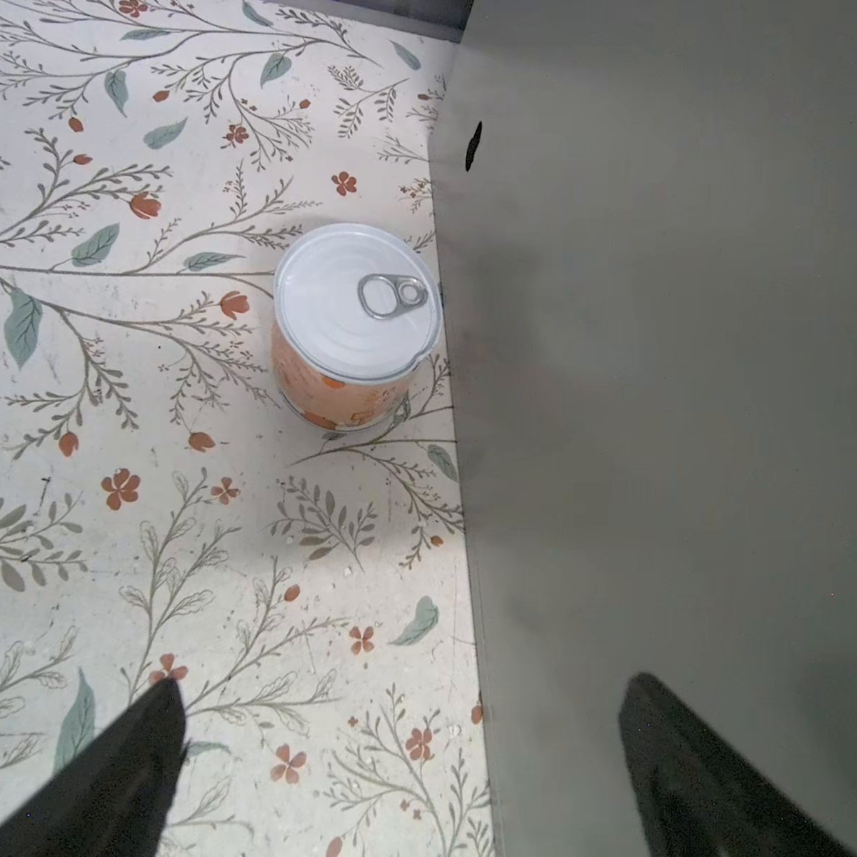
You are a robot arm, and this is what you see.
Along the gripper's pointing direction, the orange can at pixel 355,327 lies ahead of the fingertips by 144mm.
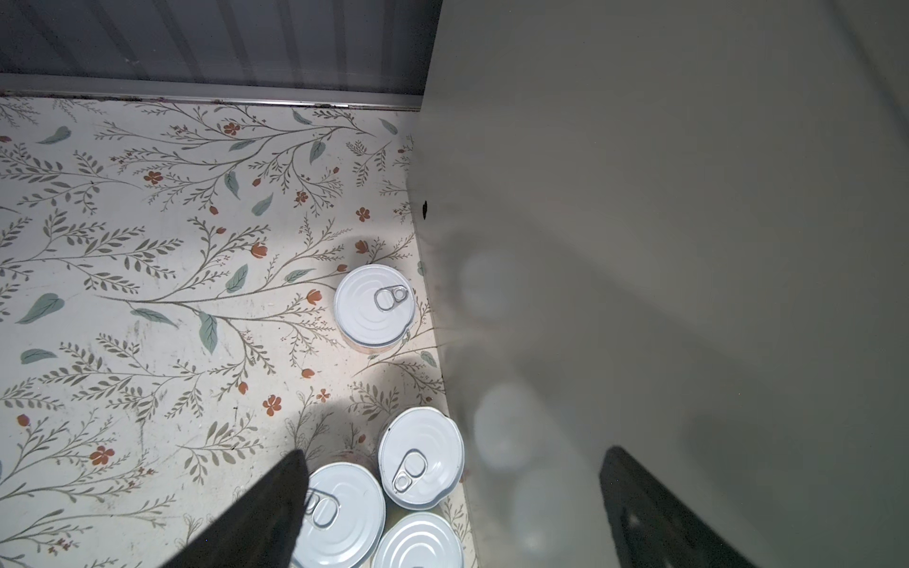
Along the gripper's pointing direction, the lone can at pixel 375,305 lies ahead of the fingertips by 200mm.
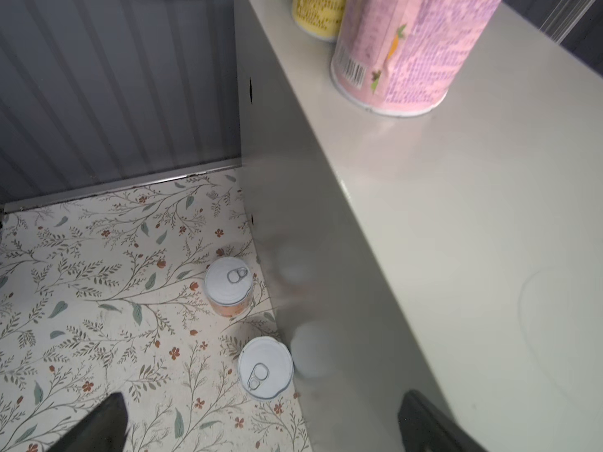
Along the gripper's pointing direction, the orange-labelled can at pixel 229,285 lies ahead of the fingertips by 295mm.
